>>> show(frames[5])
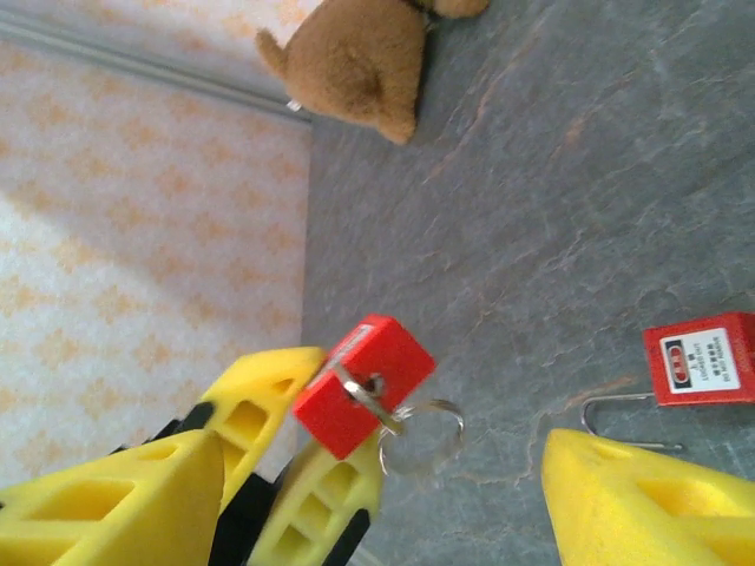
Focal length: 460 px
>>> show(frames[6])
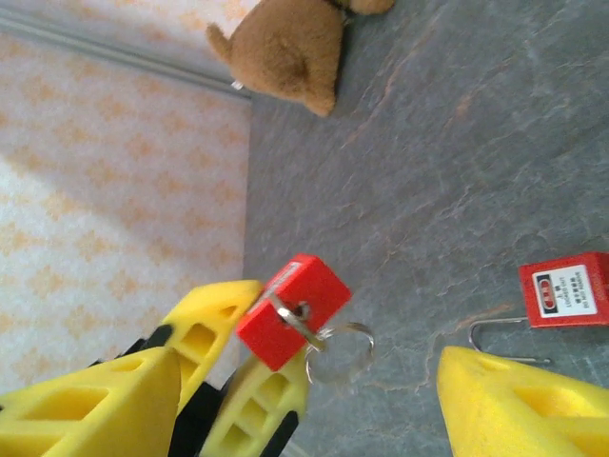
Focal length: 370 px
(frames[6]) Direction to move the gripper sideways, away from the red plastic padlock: left.
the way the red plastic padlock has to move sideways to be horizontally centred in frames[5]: left.
